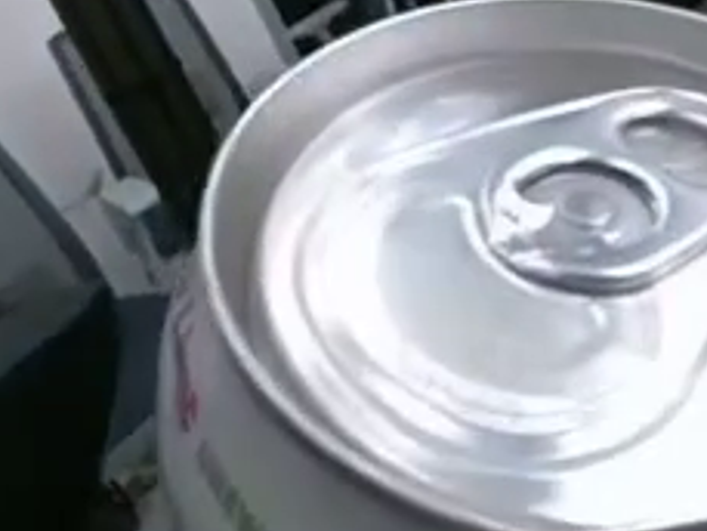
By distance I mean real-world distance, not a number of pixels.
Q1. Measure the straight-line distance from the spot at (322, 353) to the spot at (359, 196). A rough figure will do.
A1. 14 mm

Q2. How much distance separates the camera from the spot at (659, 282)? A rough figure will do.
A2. 71 mm

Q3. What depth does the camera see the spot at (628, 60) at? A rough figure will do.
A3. 84 mm

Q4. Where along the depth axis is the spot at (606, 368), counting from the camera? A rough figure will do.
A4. 69 mm

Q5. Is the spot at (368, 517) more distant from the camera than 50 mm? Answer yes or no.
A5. yes

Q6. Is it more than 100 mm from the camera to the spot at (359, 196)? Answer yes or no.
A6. no

